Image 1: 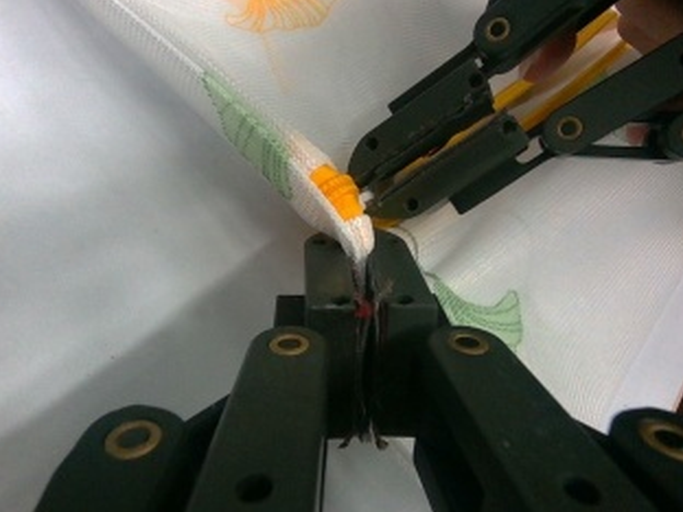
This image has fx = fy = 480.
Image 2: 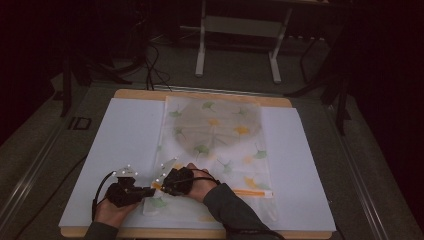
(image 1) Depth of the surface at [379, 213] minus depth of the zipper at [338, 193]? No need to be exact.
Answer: Roughly 41 millimeters farther from the camera.
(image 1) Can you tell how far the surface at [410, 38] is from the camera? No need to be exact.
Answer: It's 185 millimeters away.
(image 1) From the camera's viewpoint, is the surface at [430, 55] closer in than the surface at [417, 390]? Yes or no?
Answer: no
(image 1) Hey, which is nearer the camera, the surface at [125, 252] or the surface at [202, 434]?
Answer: The surface at [202, 434] is closer.
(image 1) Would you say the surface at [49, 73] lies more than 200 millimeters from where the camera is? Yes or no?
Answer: no
